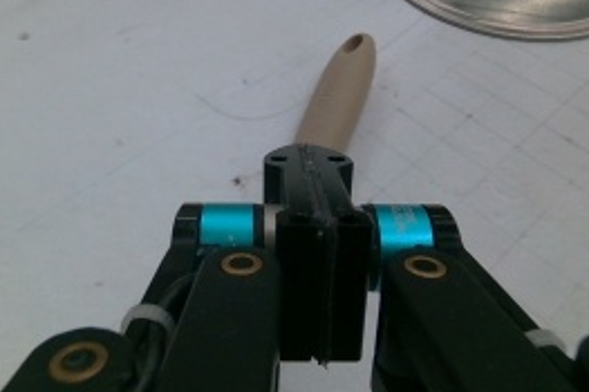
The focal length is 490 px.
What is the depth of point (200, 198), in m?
0.19
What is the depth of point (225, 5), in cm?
27.4
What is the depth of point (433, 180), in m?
0.20
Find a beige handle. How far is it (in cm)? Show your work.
Position in the image: (330, 122)
Endpoints: (319, 83), (363, 101)
Size in the image = √((363 - 319)² + (101 - 83)²) = 48 px
True size ≈ 2.0 cm
Distance from the camera = focal length × true size / size in the image = 490 × 2.0 / 48 = 20.4 cm
